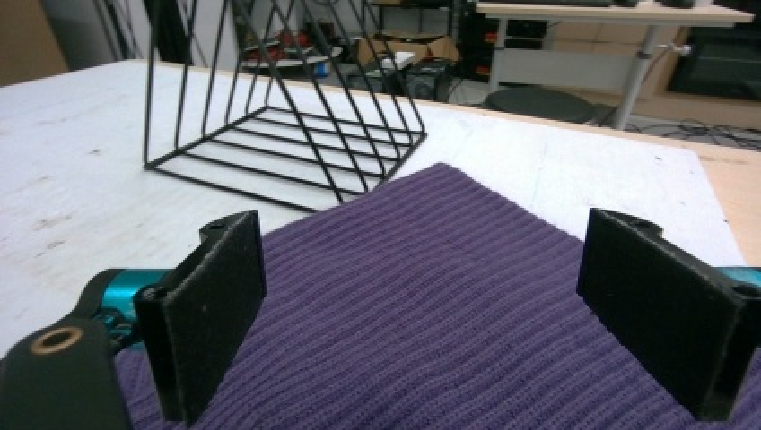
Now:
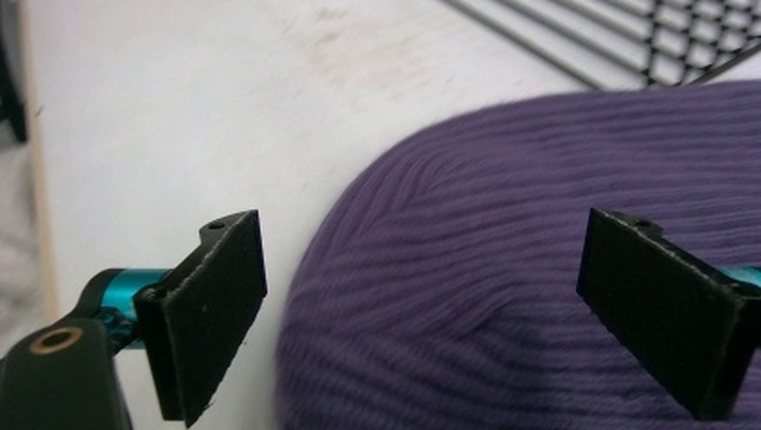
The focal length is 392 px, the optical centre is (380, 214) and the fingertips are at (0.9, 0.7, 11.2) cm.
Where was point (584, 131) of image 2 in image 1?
[302, 251]
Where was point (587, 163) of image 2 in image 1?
[308, 276]
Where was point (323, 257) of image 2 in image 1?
out of view
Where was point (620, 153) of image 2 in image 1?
[329, 259]
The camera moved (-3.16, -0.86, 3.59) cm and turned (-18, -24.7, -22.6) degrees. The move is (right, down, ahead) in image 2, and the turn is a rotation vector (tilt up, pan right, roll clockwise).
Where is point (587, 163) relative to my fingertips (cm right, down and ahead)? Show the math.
Same point in image 1: (308, 276)
Lens distortion: small
Corrected for the turn = (308, 276) rotated by (18, 24.7, 22.6) degrees = (483, 154)
Shift in x = 483 - 587 = -104 px
Pixels from centre = 483 - 380 = 103 px
Depth = (focal length · move right - pixels from centre · move ahead) / shift = (392 · (-3.16) - 103 · 3.59) / (-104) = (-1238.72 - 369.77) / (-104) = -1608.49 / (-104) = 15.5 cm
Right of the camera = (x - centre x) · depth / focal length = (587 - 380) · 15.5 / 392 = 8.2 cm
Down from the camera = (y - centre y) · depth / focal length = (163 - 214) · 15.5 / 392 = -2.0 cm
From the fingertips = (right, down, depth) - fingertips = (8.2, -2.0, 15.5) - (0.9, 0.7, 11.2) = (7.3, -2.7, 4.3) cm
Is that point where the fingertips would close? no
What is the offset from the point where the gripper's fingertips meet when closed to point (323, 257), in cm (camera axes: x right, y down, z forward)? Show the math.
Same point in image 1: out of view, so can't triangulate
Estimated depth ≈ 13.0 cm
Right of the camera = (x - centre x) · depth / focal length = (323 - 380) · 13.0 / 392 = -1.9 cm
Down from the camera = (y - centre y) · depth / focal length = (257 - 214) · 13.0 / 392 = 1.4 cm
From the fingertips = (right, down, depth) - fingertips = (-1.9, 1.4, 13.0) - (0.9, 0.7, 11.2) = (-2.8, 0.7, 1.8) cm
Is that point where the fingertips would close? maybe
